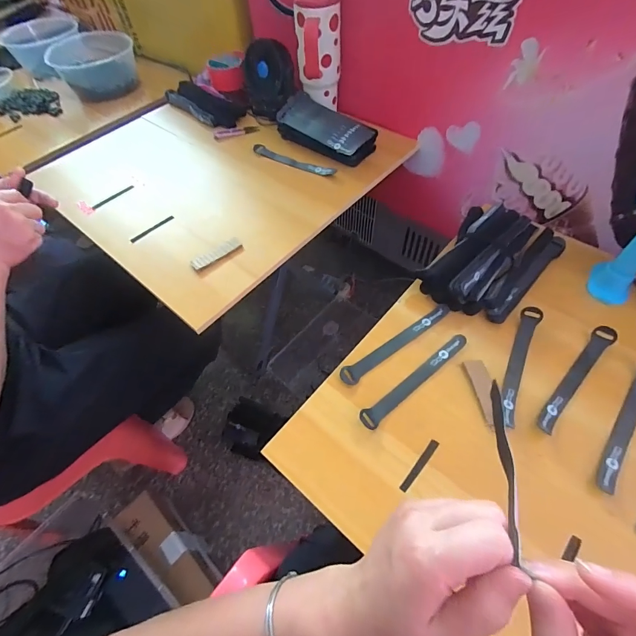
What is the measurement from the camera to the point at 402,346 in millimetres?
514

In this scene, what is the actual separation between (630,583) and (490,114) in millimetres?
727

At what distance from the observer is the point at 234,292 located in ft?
1.740

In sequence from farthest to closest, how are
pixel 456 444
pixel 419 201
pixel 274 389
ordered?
1. pixel 274 389
2. pixel 419 201
3. pixel 456 444

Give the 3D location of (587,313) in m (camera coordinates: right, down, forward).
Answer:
(0.406, -0.007, 0.528)

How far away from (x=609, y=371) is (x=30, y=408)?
0.835 meters

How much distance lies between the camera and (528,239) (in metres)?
0.575

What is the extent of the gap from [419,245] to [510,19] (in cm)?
56.6

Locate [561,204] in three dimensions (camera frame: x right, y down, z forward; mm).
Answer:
(453, -210, 651)

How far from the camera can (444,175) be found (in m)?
0.782

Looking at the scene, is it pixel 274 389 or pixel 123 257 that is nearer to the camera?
pixel 123 257

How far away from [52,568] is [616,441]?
0.951 m

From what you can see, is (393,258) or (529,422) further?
(393,258)

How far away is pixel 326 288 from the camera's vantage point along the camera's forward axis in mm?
1222

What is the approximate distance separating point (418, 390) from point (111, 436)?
625 millimetres

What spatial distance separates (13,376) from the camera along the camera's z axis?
546 mm

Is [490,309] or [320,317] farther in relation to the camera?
[320,317]

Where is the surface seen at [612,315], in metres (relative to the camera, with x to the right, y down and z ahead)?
(0.440, -0.003, 0.523)

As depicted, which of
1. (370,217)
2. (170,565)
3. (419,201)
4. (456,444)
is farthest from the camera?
(370,217)

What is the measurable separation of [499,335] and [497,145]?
399 millimetres

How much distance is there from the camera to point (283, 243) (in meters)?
0.607

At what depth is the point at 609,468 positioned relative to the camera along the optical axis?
406 mm

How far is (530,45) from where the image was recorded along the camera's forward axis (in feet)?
1.817
